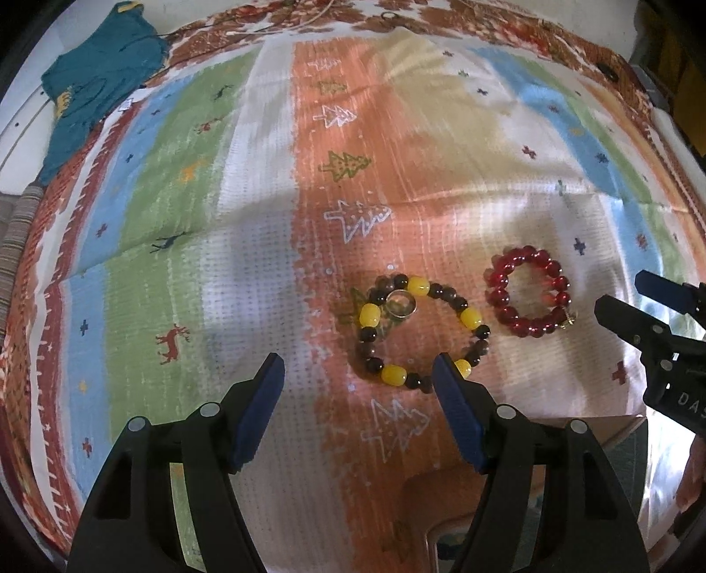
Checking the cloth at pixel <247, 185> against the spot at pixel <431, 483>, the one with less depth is the spot at pixel <431, 483>.
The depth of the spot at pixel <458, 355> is 15.5 cm.
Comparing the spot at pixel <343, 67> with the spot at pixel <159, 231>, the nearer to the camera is the spot at pixel <159, 231>.
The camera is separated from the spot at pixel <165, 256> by 16.0 cm.
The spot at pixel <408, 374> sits 14.7 cm from the camera.
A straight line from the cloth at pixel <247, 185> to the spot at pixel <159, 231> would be 8.6 cm long.
